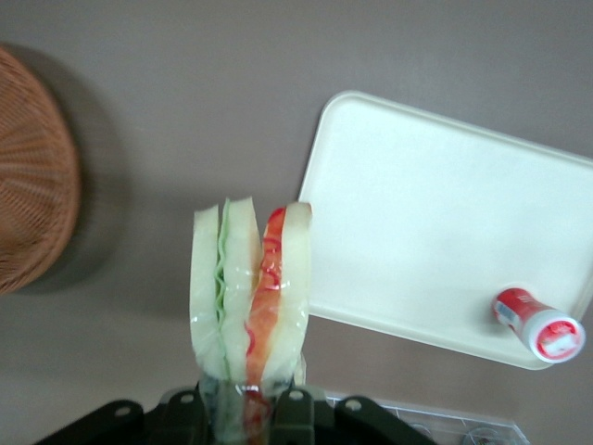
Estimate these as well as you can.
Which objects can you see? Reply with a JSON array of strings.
["woven basket", "wrapped sandwich", "white tray", "small red and white bottle", "clear plastic container", "black gripper"]
Depth difference? the basket located at (32,176) vs. the sandwich located at (249,297). Use millimeters. Leave out the unit.
273
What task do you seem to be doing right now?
Picking up and moving a sandwich
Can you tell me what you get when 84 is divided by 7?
Dividing 84 by 7 gives 12.
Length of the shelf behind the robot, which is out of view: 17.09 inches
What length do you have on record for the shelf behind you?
The shelf behind me is 17.09 inches long.
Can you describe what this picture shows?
A black gripper holds a wrapped sandwich above a grey surface, with a wicker basket on the left and a white tray with a small red and white bottle on the right.
